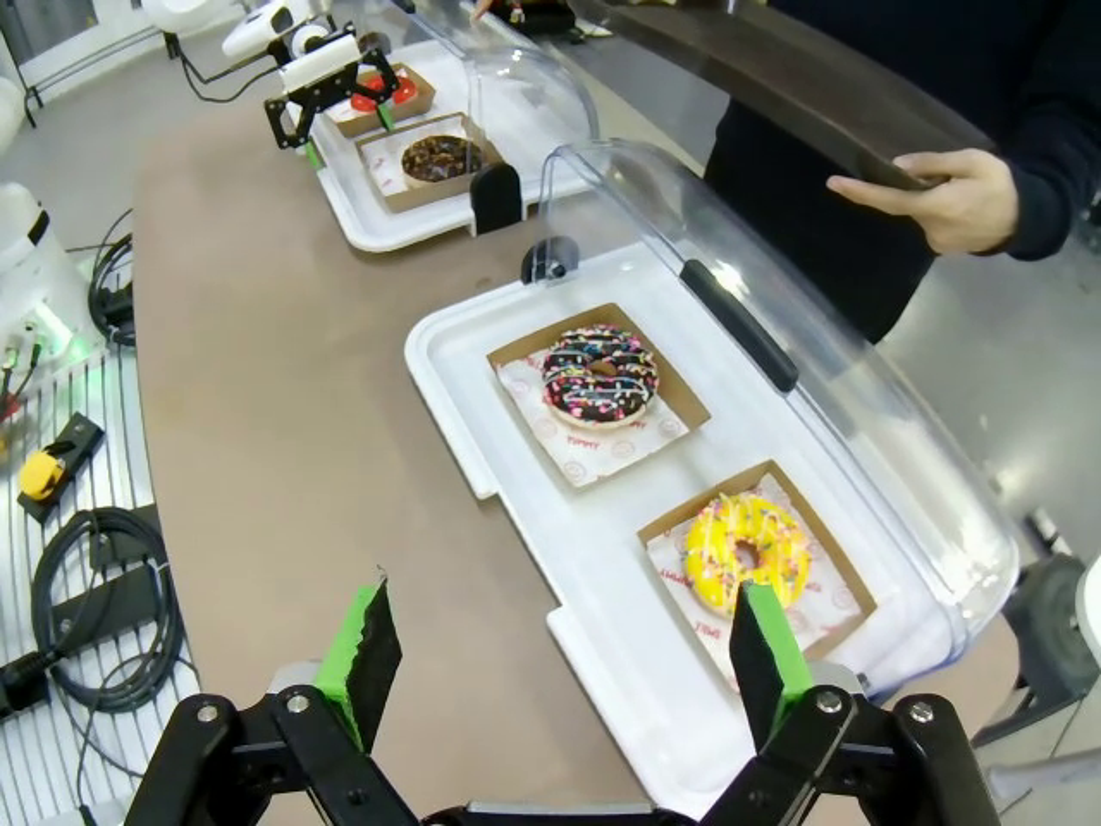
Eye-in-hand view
Query: 2.2 inches wide hole, the sprinkled chocolate donut at pixel 597,369 pass or not
True or false?
Result: false
Query: Kindly provide the distance between the yellow donut at pixel 744,523 and the white tray at pixel 663,701.
Result: 5.4 inches
